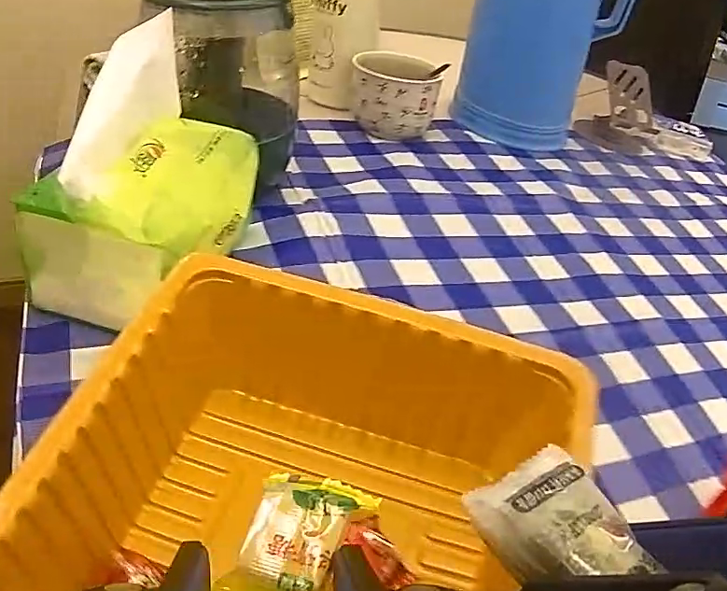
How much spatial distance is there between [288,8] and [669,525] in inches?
16.02

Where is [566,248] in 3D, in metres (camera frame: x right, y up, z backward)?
(0.163, 0.040, -0.546)

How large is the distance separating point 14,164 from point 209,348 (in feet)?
3.797

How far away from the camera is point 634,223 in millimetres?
613

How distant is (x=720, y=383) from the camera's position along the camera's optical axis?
0.450 m

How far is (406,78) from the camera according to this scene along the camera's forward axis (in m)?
0.670

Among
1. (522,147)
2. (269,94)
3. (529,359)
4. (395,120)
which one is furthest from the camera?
(522,147)

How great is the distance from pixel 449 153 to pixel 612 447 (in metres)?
0.354

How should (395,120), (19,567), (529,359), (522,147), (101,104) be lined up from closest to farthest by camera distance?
(19,567)
(529,359)
(101,104)
(395,120)
(522,147)

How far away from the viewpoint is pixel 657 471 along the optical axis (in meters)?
0.372

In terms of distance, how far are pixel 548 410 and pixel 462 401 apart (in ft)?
0.142

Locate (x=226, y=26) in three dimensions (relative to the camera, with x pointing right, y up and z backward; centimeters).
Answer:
(-8.5, 18.0, -43.1)

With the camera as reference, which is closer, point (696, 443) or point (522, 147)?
point (696, 443)

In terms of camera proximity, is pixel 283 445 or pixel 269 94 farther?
pixel 269 94

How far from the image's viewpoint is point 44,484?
0.232 meters

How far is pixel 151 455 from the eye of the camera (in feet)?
1.000

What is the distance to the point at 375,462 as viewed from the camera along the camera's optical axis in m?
0.342

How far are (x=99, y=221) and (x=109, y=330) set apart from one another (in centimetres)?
7.5

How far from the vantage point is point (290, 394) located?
1.177ft

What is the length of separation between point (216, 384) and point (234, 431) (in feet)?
0.099

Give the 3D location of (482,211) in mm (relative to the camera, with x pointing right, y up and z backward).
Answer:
(98, 70, -566)

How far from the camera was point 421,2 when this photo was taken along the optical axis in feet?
4.353

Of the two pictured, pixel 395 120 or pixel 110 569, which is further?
pixel 395 120
